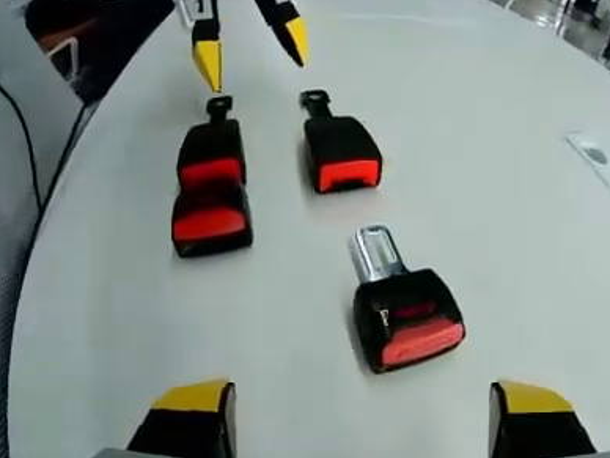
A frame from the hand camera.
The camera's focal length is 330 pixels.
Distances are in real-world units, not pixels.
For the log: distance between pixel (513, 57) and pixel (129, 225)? 69.6 cm
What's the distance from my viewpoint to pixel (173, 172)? 27.9 cm
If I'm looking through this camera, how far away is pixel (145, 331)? 18.1 cm
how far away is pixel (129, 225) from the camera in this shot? 23.9 cm
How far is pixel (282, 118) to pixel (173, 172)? 12.2 cm
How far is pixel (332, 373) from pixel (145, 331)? 11.5 cm
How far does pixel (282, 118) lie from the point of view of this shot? 32.8 cm
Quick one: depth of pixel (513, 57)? 50.7 cm
